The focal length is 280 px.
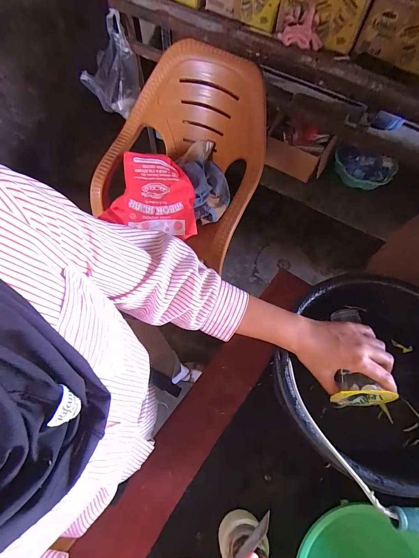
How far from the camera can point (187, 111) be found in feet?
3.62

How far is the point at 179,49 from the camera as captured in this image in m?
1.02

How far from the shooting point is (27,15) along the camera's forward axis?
107.5 cm

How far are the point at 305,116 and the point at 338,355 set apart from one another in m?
1.11

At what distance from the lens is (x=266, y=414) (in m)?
0.54

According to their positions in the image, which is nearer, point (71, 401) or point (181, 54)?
point (71, 401)

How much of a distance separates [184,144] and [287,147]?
423mm

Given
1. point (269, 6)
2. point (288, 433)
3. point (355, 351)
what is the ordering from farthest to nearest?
1. point (269, 6)
2. point (288, 433)
3. point (355, 351)

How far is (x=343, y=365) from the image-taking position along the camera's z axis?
0.33 m

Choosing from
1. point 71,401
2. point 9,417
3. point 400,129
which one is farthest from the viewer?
point 400,129

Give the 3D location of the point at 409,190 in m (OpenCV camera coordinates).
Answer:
(0.834, -0.365, 1.191)

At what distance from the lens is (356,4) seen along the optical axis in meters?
0.81

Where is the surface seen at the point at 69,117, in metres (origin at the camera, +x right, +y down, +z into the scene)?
(-0.649, -0.744, 1.320)

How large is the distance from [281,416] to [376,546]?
0.23 meters

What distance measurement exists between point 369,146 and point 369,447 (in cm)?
118.7

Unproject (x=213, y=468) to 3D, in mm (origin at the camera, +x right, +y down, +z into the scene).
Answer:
(8, 354, 514)

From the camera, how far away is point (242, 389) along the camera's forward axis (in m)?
0.55

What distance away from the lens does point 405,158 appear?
1170 mm

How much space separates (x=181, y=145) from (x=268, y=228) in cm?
55.8

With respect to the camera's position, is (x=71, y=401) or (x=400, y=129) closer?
(x=71, y=401)

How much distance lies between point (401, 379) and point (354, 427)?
0.11m

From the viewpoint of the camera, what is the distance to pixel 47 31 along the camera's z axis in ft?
3.74

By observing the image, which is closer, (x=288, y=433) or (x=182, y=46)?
(x=288, y=433)
